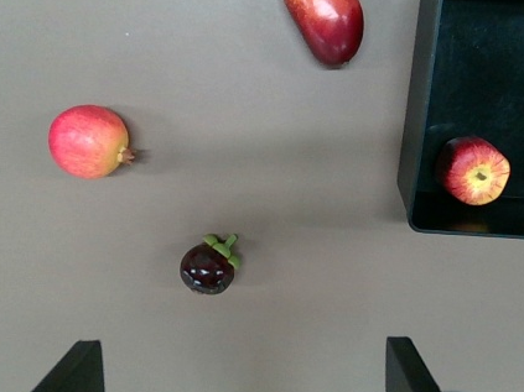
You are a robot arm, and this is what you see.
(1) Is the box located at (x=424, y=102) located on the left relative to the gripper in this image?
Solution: No.
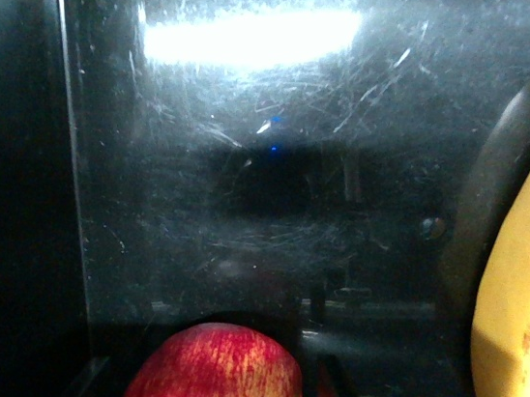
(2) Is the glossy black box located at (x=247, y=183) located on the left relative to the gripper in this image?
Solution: No.
